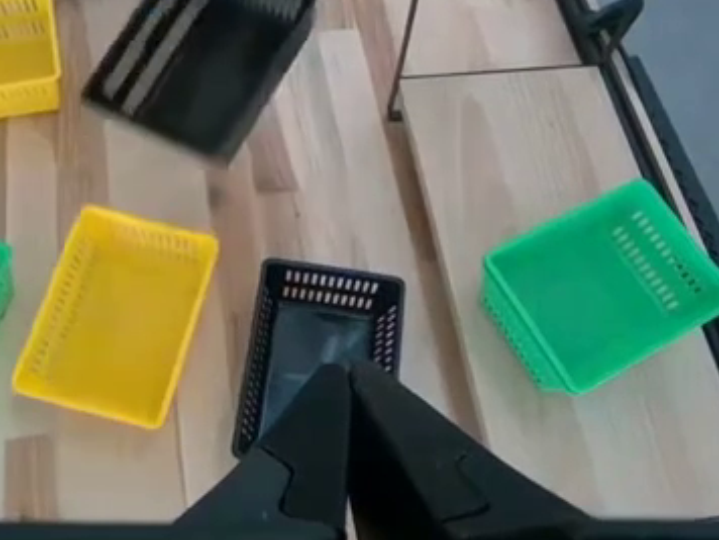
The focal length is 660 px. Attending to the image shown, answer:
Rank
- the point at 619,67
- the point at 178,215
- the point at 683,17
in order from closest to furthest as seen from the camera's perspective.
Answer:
the point at 178,215 → the point at 619,67 → the point at 683,17

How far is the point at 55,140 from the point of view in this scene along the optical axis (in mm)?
581

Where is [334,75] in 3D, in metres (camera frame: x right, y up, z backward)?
(-0.027, 0.195, -0.659)

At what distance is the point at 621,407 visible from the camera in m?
0.517

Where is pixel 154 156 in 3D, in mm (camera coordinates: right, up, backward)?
(-192, 105, -590)

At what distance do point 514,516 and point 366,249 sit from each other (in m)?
0.526

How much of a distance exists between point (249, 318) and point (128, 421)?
0.133 meters

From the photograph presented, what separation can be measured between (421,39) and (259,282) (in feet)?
1.123

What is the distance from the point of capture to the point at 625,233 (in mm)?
544

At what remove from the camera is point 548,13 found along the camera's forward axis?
0.735 metres

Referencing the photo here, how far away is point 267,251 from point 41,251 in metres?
0.197

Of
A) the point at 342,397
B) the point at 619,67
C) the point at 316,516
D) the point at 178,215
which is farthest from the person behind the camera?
the point at 619,67

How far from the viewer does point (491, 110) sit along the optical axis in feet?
2.014

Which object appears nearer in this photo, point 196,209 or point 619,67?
point 196,209

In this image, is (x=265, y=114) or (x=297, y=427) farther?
(x=265, y=114)

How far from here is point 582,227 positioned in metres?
0.530

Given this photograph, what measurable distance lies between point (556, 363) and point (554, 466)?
8.5cm

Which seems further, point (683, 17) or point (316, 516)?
point (683, 17)

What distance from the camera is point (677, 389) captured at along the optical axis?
530 mm

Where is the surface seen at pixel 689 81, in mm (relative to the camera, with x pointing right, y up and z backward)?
(914, 525, -1934)

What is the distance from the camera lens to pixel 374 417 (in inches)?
3.30

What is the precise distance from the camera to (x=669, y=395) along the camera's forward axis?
1.731 ft

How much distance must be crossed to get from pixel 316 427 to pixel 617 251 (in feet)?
1.714
